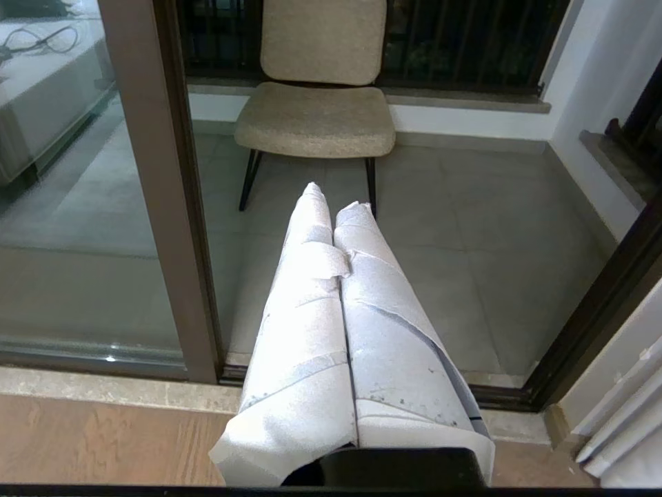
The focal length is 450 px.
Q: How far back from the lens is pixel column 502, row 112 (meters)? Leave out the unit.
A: 2.41
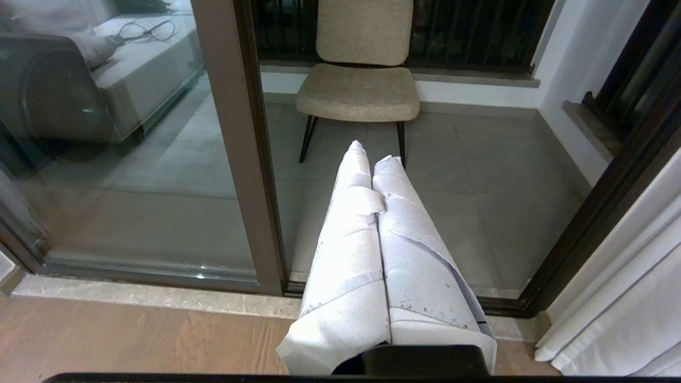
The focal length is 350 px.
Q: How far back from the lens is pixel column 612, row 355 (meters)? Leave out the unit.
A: 0.89
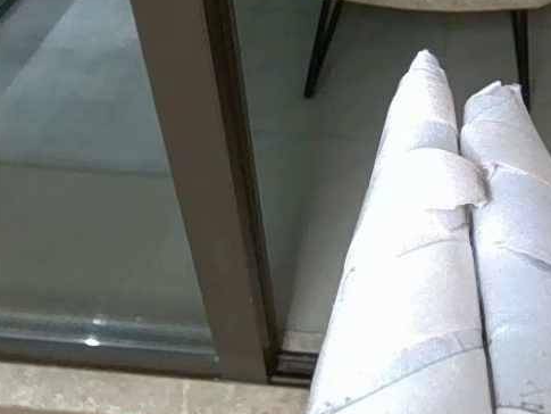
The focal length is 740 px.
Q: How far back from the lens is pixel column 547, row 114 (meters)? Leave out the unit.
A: 1.77
